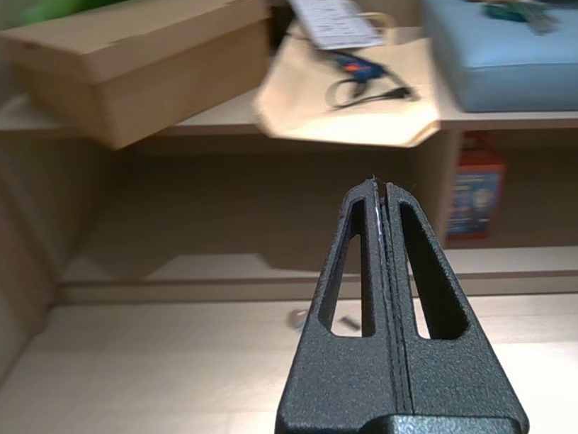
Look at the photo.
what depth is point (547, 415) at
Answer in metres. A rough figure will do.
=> 0.73 m.
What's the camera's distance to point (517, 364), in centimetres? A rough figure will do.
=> 81 cm.
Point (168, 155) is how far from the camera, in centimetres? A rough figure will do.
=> 134 cm.
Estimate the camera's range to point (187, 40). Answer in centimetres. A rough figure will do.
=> 70 cm.
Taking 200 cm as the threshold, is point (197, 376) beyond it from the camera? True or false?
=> False.
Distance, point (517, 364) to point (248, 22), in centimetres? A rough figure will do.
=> 78 cm.
